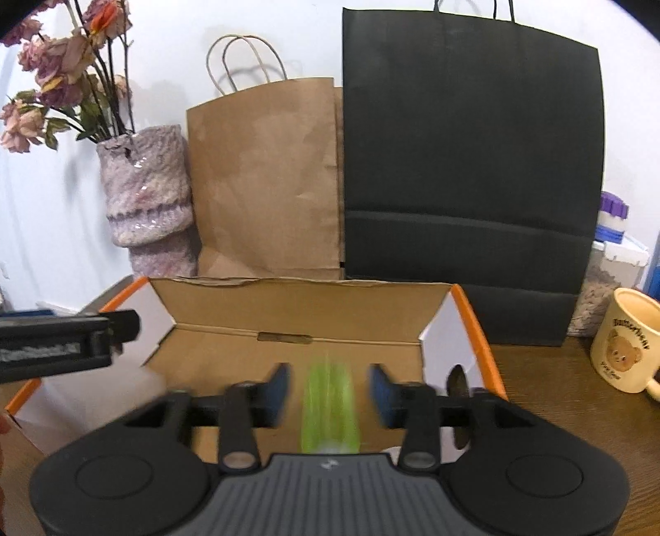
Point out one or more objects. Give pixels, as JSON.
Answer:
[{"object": "green bottle", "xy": [330, 408]}]

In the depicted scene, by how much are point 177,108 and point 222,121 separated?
0.129 metres

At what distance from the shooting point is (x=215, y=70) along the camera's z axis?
1.034 ft

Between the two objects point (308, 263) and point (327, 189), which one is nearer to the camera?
point (327, 189)

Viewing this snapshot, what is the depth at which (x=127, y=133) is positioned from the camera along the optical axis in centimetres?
26.8

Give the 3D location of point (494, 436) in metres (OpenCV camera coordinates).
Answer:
(0.039, 0.033, 0.061)

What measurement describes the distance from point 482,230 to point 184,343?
324mm

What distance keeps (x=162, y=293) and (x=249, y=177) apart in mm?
166

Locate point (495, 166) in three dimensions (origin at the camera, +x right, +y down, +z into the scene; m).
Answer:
(0.140, -0.113, 0.219)

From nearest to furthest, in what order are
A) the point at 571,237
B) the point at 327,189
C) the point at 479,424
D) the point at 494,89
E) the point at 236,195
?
1. the point at 479,424
2. the point at 494,89
3. the point at 571,237
4. the point at 327,189
5. the point at 236,195

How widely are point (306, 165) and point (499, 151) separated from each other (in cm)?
19.4

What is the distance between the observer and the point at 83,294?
631 mm

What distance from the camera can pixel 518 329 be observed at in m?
0.278

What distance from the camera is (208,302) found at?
311 millimetres

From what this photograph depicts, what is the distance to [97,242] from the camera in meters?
0.524

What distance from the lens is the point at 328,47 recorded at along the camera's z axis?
0.281 metres

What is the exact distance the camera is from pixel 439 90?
0.661ft

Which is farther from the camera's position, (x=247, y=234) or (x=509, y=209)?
(x=247, y=234)
